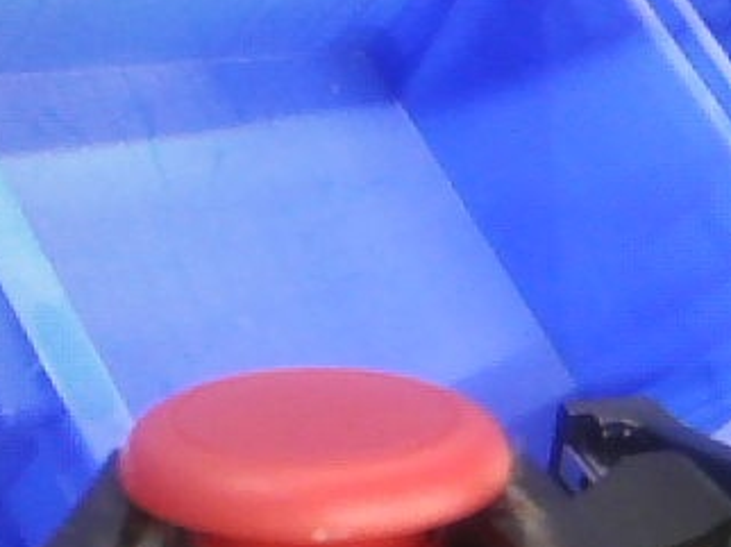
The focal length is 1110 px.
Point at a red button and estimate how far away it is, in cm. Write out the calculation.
Position in the image: (307, 475)
Opposite edges: (121, 477), (507, 477)
Size in pixels = 507 − 121 = 386 px
Physical size ≈ 3.1 cm
Depth = focal length × physical size ÷ size in pixels = 1110 × 3.1 ÷ 386 = 8.9 cm
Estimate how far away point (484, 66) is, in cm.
66.1
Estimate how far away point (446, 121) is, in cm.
68.7
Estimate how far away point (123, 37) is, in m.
0.548
